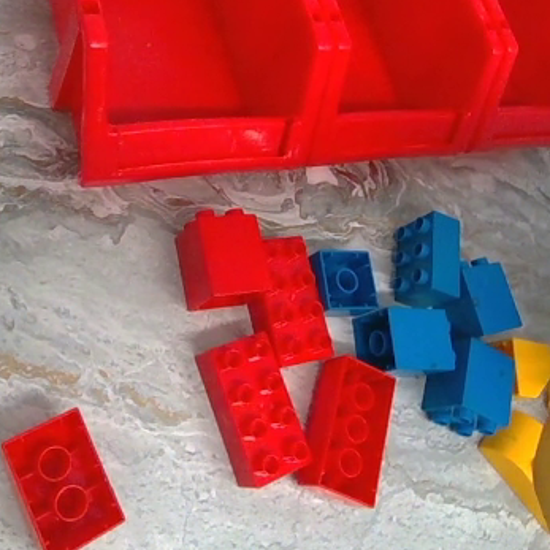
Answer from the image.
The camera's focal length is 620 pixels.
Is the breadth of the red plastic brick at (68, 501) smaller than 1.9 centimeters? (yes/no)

No

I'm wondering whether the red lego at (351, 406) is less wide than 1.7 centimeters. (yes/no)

No

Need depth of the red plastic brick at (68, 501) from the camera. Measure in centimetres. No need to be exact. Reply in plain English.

The range from the camera to the red plastic brick at (68, 501) is 24 centimeters.

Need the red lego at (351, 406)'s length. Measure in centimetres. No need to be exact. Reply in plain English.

The overall length of the red lego at (351, 406) works out to 6 centimeters.

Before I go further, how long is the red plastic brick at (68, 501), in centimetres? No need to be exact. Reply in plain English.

The estimate for the length of the red plastic brick at (68, 501) is 5 centimeters.

